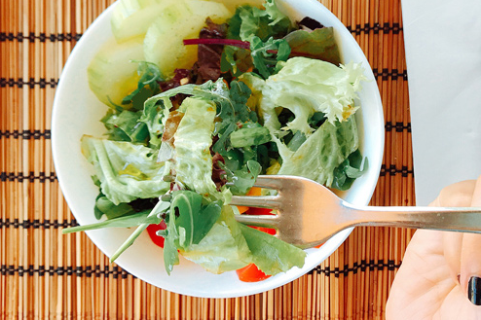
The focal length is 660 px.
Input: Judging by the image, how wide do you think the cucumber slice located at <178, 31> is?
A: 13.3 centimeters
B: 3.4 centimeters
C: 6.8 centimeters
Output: B
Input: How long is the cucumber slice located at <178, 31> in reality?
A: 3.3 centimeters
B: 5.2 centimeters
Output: B
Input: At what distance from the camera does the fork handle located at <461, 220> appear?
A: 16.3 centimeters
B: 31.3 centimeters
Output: B
